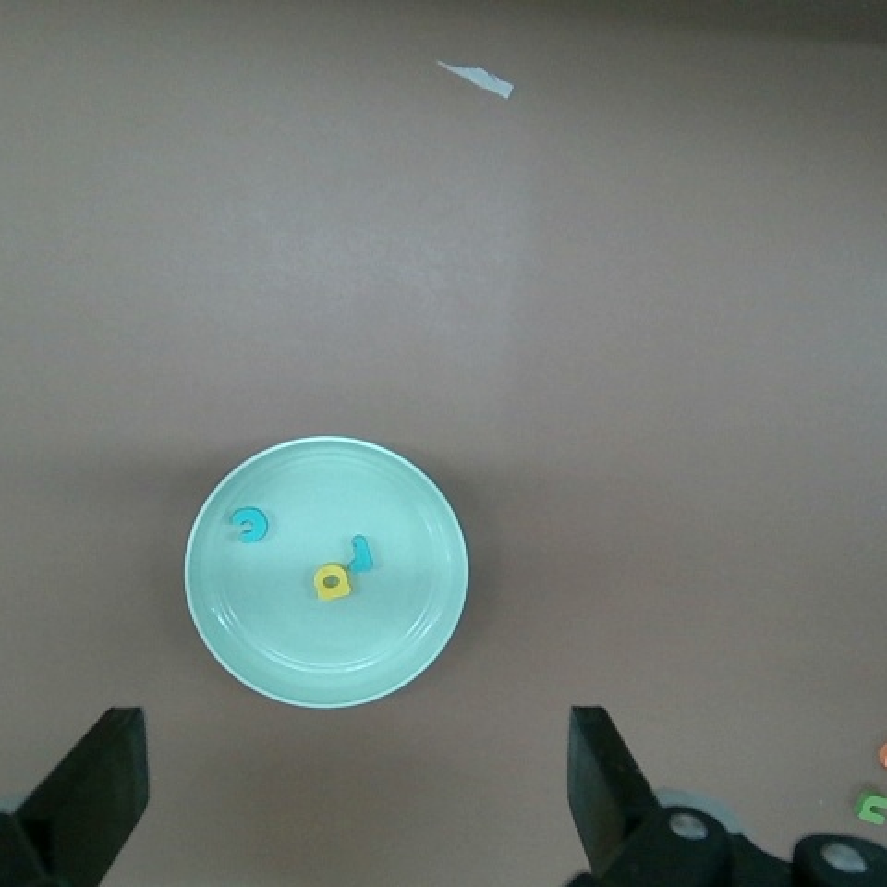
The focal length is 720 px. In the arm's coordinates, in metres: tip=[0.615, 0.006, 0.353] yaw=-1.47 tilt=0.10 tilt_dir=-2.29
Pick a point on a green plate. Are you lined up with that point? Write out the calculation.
Green plate: at (311, 651)
Going straight down, the gripper lands at: (355, 459)
Error right in the picture ≈ -0.038 m
Error up in the picture ≈ -0.143 m
Picture right, in the arm's axes = (cos(yaw), sin(yaw)) = (cos(-1.47), sin(-1.47)) = (0.101, -0.995)
Picture up, in the arm's axes = (-sin(yaw), cos(yaw)) = (0.995, 0.101)
Move = error right × picture right + error up × picture up = -0.038 × (0.101, -0.995) + (-0.143) × (0.995, 0.101) = (-0.146, 0.023) m
Target = tip + move = (0.615, 0.006) + (-0.146, 0.023) = (0.469, 0.029) m
Distance to move = √((-0.146)² + 0.023²) = 0.148 m
Lined up (within 0.02 m)? 0.148 ≥ 0.02, so no
